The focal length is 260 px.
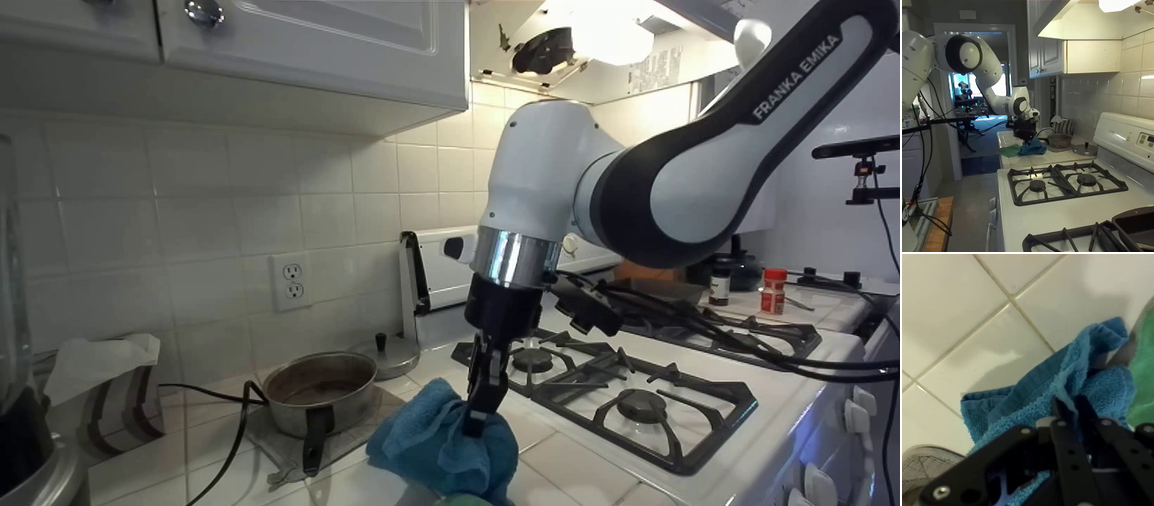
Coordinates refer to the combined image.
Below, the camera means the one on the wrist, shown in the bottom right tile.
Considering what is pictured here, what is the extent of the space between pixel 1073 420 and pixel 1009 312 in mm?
99

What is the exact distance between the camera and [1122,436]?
113 mm

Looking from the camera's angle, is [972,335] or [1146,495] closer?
[1146,495]

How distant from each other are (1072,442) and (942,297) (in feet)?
0.472

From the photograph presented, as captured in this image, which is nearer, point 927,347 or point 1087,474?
point 1087,474

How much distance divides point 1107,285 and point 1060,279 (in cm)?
3.5

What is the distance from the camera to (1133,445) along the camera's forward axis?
0.333ft

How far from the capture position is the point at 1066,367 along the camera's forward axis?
160 millimetres

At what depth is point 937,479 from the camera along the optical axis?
3.54 inches

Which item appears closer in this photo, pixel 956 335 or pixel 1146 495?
pixel 1146 495

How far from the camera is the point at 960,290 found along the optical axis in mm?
185

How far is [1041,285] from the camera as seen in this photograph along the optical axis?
0.185 meters

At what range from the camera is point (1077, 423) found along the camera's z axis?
14.7 centimetres

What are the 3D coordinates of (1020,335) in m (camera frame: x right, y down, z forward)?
(-0.006, -0.036, 0.205)

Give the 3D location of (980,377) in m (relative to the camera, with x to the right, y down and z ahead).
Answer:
(-0.042, -0.002, 0.226)

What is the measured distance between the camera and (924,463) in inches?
10.56
